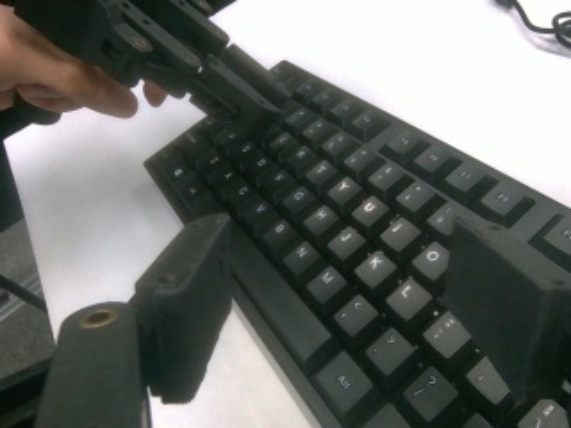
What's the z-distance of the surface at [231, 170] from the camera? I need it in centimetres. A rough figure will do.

23 centimeters

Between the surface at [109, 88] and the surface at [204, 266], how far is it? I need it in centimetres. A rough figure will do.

16 centimeters

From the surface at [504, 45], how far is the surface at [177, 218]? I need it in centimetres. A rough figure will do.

24 centimeters

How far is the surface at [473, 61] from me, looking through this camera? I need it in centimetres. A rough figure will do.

25 centimeters

